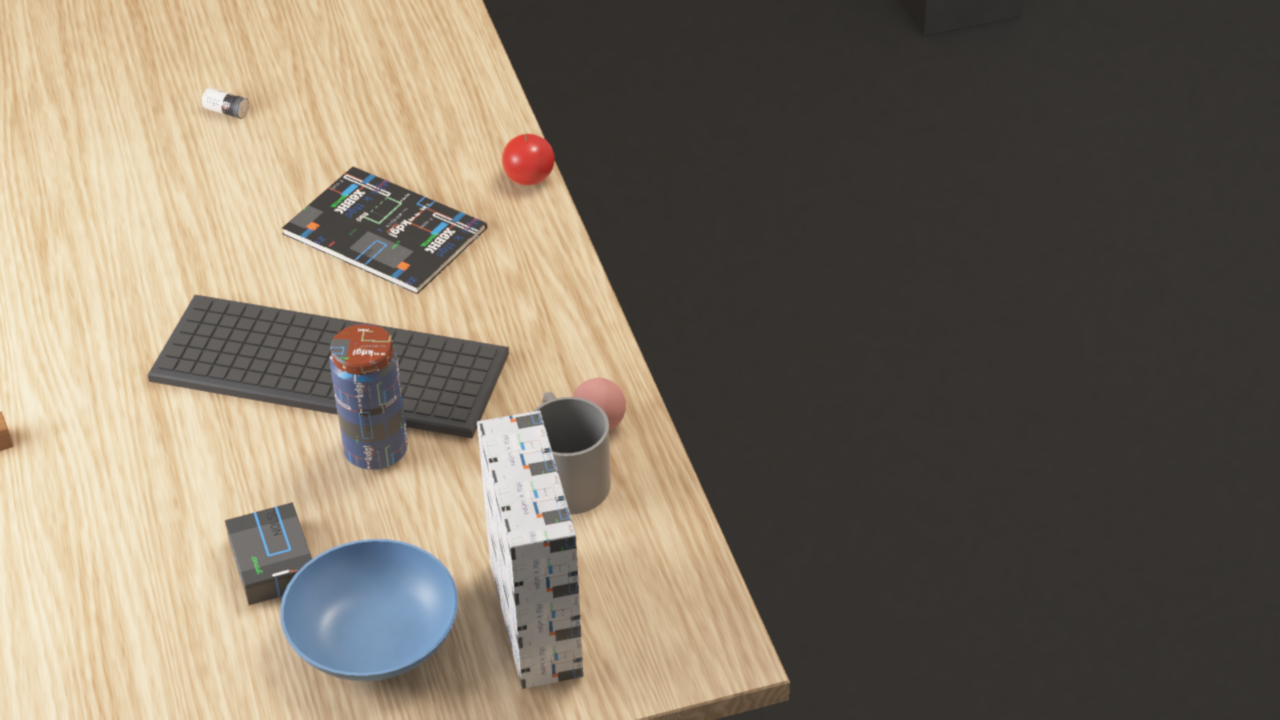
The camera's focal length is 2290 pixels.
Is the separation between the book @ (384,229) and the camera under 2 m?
nope
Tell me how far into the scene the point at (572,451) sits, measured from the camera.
roughly 2.33 m
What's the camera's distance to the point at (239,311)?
roughly 2.47 m
